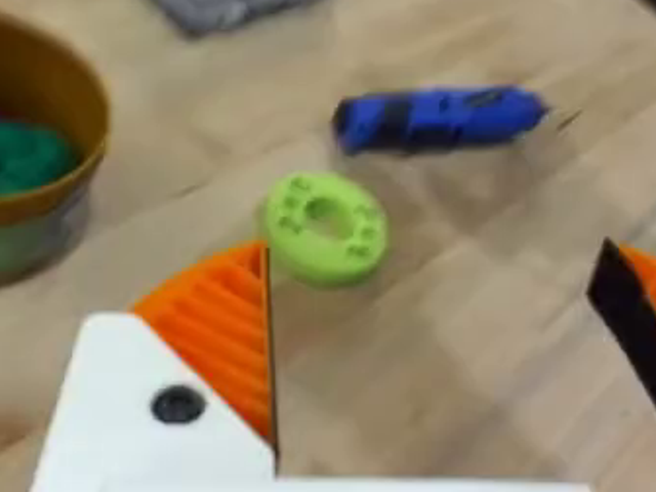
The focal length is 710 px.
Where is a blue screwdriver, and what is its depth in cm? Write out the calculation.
Pixel: (434, 118)
Edge pixels: (438, 88), (441, 148)
Size in the image = √((441 - 438)² + (148 - 88)²) = 60 px
Real size ≈ 4.9 cm
Distance = focal length × real size / size in the image = 710 × 4.9 / 60 = 58.0 cm
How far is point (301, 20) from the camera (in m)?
0.65
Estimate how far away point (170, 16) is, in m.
0.60
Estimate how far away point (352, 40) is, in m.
0.66
